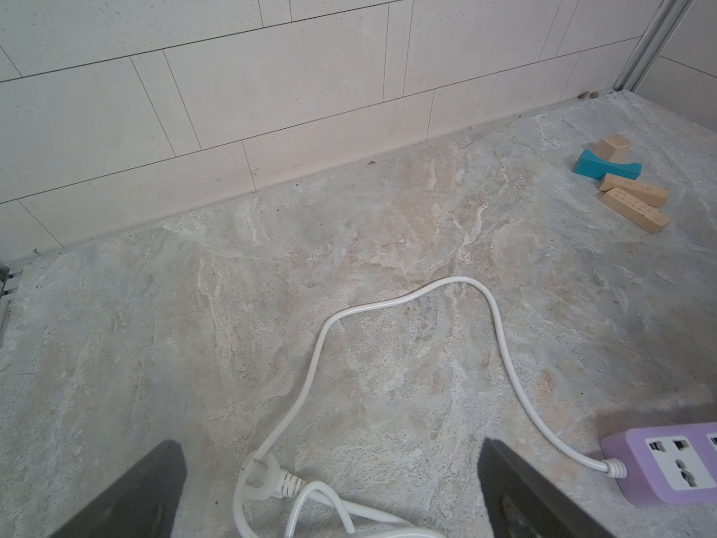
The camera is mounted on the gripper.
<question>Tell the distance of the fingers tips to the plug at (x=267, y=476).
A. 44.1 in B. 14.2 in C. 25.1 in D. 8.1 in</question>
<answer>D</answer>
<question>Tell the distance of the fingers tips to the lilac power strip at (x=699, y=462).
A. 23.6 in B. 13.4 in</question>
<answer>B</answer>
